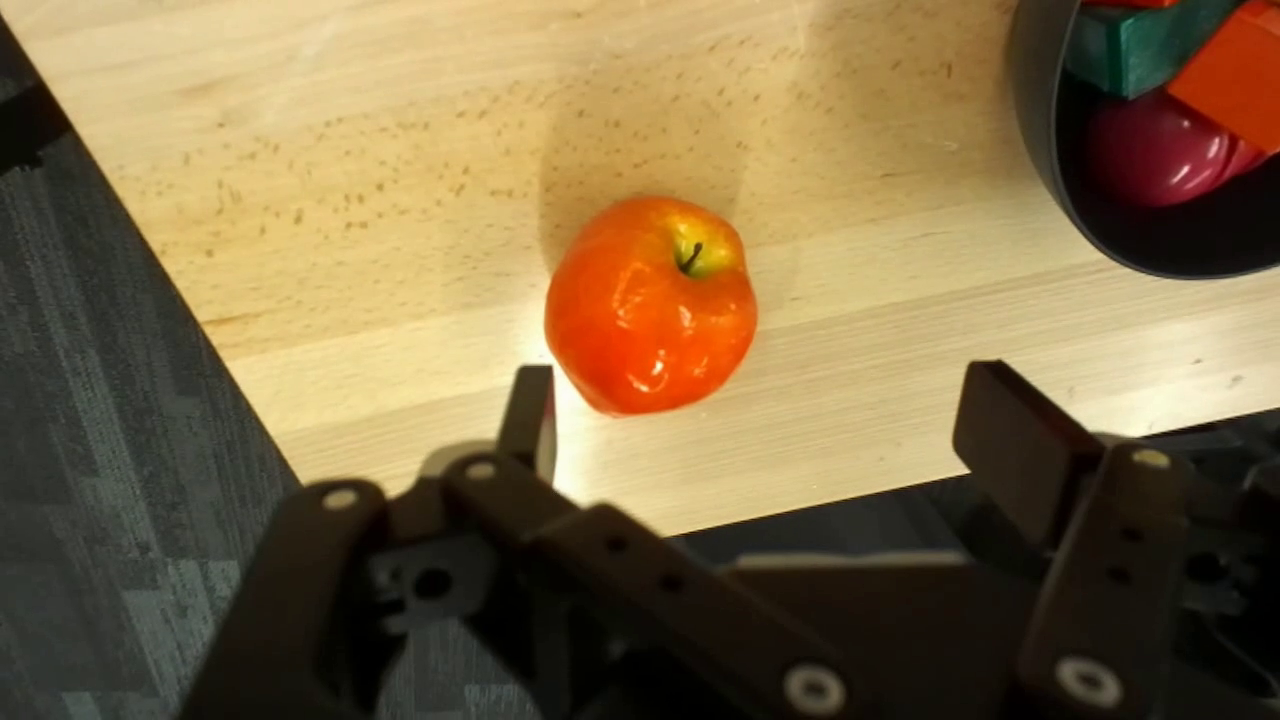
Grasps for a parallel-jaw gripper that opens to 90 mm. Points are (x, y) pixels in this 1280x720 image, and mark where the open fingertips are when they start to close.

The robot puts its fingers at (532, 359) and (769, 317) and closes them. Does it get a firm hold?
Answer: Yes

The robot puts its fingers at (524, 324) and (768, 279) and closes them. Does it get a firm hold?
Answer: Yes

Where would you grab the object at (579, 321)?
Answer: [[533, 346], [765, 266]]

